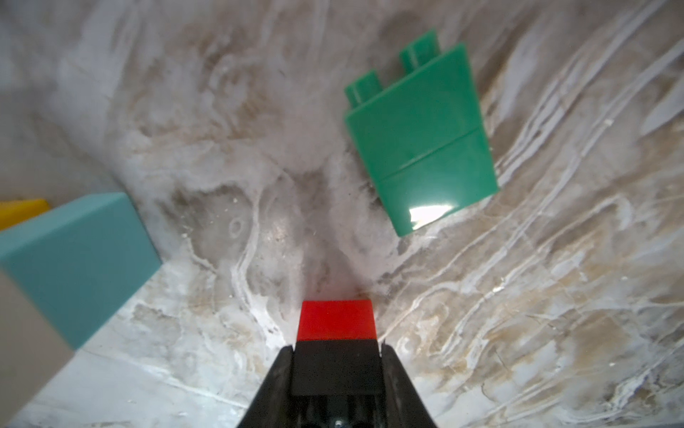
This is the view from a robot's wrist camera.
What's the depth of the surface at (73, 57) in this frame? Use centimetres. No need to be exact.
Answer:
Roughly 7 centimetres.
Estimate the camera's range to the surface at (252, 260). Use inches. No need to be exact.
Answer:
Roughly 4 inches.
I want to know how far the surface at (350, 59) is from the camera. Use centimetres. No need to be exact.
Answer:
7 centimetres or so.
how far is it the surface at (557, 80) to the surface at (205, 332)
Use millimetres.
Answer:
About 166 millimetres, straight-line.
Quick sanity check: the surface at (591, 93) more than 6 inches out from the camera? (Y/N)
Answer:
N
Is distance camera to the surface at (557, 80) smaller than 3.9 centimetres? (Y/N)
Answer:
N
